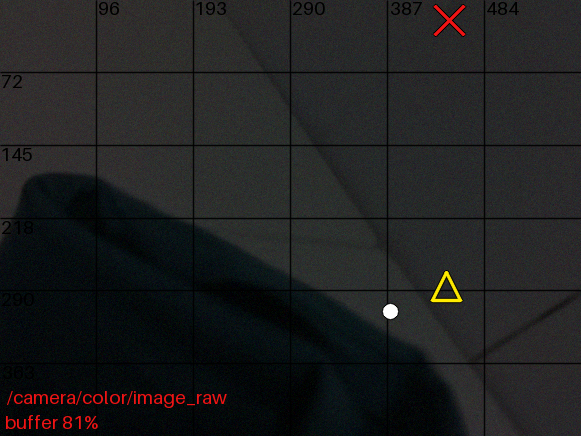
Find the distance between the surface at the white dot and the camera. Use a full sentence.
The camera is separated from the surface at the white dot by 24.3 inches.

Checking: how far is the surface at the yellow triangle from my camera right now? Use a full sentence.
Looking through the camera, the surface at the yellow triangle is about 27.7 inches away.

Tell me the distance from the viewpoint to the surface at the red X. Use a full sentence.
Along the camera's viewing axis, the surface at the red X is 28.0 inches out.

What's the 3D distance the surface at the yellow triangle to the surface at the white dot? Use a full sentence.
The 3D distance between the surface at the yellow triangle and the surface at the white dot comes to 4.9 inches.

